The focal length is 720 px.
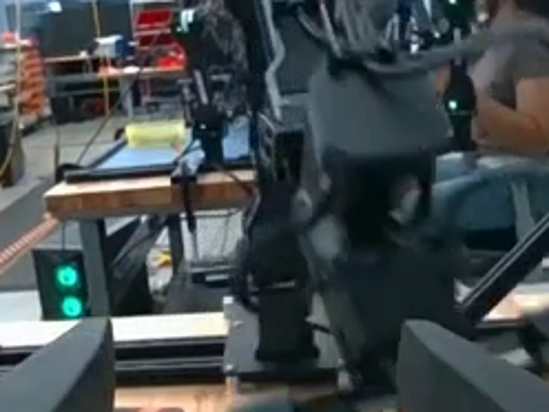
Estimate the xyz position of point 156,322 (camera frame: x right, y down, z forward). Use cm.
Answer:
(-14.2, 13.8, 83.7)

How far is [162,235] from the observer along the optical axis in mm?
2732

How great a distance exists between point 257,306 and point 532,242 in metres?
0.258

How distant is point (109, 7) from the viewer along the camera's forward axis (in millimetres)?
5243

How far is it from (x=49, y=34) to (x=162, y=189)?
13.437ft

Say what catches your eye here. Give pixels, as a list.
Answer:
- person (521, 16)

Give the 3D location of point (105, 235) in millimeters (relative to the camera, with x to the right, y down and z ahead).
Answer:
(-456, 80, 1887)

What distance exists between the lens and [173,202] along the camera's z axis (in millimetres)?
1673

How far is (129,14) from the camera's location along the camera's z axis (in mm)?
5273

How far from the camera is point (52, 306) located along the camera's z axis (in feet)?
7.960

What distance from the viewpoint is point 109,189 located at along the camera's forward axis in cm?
167.5

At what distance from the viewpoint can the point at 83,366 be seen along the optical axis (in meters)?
0.084

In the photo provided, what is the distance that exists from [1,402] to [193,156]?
5.887 ft

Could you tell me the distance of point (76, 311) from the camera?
2378 mm

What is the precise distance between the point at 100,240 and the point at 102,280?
0.436 ft
